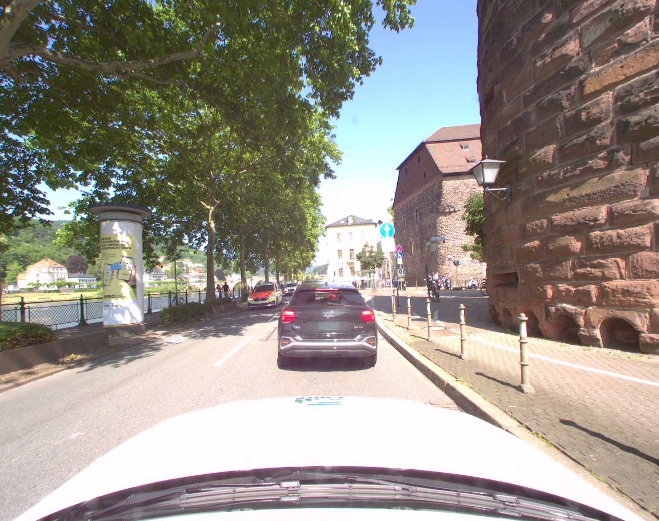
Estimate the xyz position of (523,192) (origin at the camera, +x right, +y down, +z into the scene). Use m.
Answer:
(3.95, -1.36, 6.52)

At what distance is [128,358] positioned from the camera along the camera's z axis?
6.60 m

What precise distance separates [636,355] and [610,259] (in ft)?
4.88

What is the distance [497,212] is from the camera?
7.39m

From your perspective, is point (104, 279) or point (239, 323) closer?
point (104, 279)

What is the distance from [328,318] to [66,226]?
1989 centimetres

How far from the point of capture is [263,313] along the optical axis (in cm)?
1533

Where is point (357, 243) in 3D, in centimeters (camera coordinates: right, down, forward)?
(607, -359, 6925)

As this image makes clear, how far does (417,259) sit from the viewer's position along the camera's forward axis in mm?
47253

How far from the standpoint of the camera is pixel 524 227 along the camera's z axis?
6.49m

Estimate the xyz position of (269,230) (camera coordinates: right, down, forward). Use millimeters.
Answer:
(-7637, -3634, 37654)

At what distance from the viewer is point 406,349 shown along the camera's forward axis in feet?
19.7

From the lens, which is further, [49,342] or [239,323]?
[239,323]

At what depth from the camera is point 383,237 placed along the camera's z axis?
11.3m

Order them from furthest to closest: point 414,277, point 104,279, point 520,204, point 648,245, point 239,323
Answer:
point 414,277 → point 239,323 → point 104,279 → point 520,204 → point 648,245

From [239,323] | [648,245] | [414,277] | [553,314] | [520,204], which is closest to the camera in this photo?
[648,245]

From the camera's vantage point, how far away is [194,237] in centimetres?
2611

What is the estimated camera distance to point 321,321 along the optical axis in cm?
500

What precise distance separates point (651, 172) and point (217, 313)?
1681 cm

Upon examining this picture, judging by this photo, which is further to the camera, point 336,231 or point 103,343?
point 336,231

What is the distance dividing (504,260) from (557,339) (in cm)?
200

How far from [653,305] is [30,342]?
10.9m

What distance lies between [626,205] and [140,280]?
12395 millimetres
